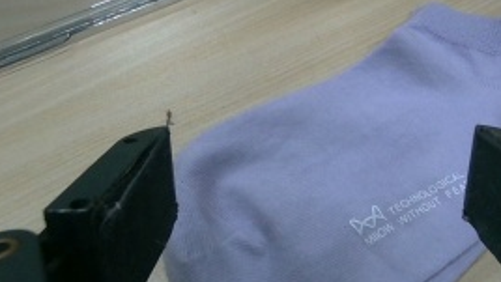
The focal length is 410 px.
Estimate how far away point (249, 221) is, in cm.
13.9
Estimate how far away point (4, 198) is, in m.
0.144
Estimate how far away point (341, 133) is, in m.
0.158
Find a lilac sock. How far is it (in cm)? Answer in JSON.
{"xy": [320, 247], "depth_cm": 13.4}
